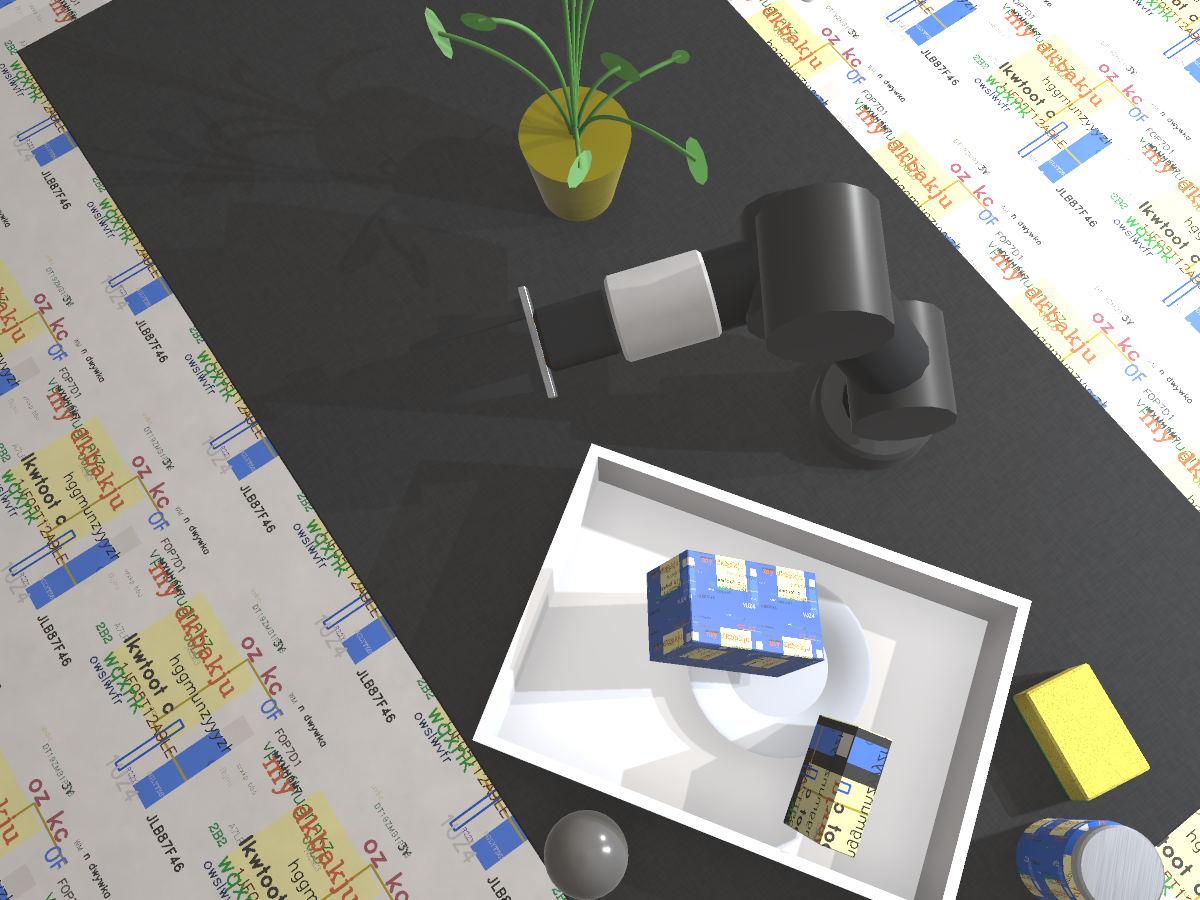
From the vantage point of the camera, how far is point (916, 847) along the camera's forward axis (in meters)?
0.867

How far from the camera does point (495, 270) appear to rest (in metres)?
1.037

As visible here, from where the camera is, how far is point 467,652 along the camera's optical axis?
3.025 ft

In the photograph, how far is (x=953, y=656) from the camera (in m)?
0.915

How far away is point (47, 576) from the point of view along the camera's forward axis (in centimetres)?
160.8

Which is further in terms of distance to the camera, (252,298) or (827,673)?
(252,298)

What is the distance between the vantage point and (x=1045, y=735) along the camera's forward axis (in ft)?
2.844

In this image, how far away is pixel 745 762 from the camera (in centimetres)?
88.9

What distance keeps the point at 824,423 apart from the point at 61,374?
131.5 centimetres

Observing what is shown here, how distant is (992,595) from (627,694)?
311 millimetres

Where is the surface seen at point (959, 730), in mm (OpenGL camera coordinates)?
(302, -236, -894)

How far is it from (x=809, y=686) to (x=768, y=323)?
0.355 m

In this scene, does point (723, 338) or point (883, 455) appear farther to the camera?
point (723, 338)

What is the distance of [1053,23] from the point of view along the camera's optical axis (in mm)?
1909

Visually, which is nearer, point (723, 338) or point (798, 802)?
point (798, 802)

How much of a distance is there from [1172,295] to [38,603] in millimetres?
1850

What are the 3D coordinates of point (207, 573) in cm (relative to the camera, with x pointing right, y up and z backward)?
(-59.4, -18.7, -160.8)
